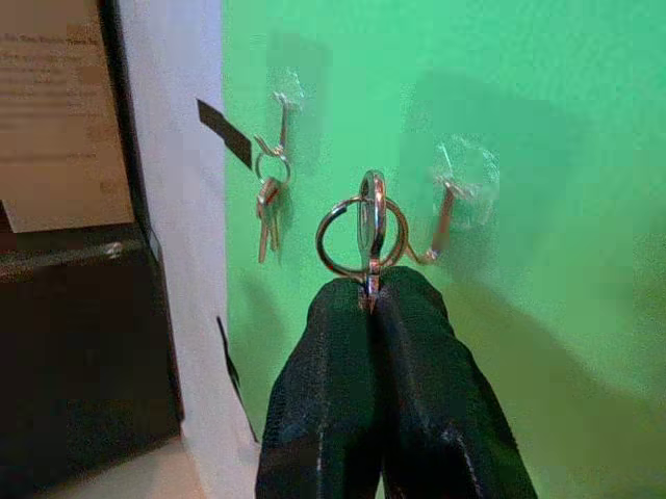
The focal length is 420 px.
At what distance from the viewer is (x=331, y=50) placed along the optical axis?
0.508ft

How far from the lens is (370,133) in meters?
0.145

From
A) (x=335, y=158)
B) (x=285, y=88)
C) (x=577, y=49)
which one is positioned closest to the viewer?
(x=577, y=49)

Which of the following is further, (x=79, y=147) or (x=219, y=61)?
(x=79, y=147)

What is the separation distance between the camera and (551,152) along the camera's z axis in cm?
9.3

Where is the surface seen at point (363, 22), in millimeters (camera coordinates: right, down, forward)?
(10, -73, 137)

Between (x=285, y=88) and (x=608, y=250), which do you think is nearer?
(x=608, y=250)

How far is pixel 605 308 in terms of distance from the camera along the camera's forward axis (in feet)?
0.294

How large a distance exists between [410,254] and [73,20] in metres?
0.587

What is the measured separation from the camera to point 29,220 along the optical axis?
0.621 metres

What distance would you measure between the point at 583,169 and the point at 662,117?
1.6cm

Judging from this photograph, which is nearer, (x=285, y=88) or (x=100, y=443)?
(x=285, y=88)

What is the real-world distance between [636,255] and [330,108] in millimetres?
114

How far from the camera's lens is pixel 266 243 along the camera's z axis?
0.246 metres

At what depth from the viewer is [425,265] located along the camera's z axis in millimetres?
131

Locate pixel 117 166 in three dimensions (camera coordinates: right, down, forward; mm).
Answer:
(-321, -116, 624)

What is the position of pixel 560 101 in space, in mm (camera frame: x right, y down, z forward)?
(49, -31, 89)

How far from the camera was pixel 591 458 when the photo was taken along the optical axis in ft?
0.327

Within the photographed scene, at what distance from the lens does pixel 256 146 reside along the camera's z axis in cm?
22.9

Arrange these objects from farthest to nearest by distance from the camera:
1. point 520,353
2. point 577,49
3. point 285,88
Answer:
point 285,88 > point 520,353 > point 577,49

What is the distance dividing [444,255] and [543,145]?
4.3 centimetres

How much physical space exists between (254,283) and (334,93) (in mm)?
159
